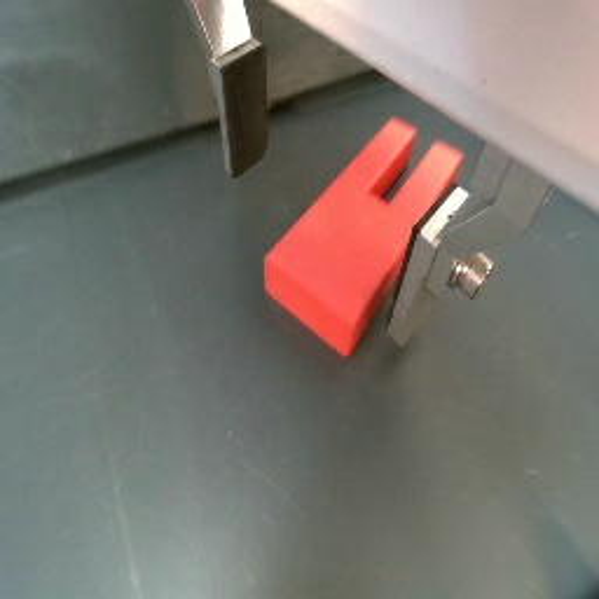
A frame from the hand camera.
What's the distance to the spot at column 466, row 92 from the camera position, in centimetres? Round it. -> roughly 7 centimetres
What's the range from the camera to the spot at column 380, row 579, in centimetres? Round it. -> roughly 10 centimetres
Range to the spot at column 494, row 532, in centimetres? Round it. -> roughly 11 centimetres
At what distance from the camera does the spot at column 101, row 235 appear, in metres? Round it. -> roughly 0.16 metres
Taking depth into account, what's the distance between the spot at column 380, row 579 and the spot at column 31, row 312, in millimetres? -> roughly 141 millimetres
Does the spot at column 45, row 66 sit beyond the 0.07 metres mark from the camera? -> yes
